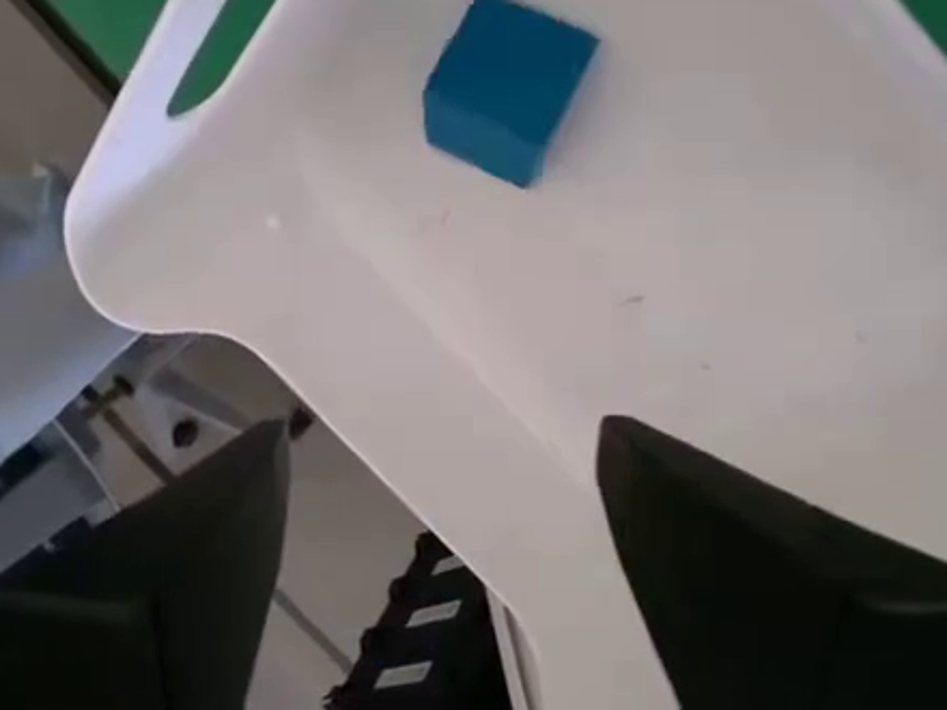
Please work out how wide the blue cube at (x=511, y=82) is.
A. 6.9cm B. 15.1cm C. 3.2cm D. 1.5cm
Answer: C.
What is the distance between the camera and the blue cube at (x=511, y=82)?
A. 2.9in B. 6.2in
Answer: B.
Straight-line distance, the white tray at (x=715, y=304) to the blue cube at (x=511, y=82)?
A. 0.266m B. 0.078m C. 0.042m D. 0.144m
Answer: B.
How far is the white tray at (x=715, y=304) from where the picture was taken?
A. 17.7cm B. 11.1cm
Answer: A.
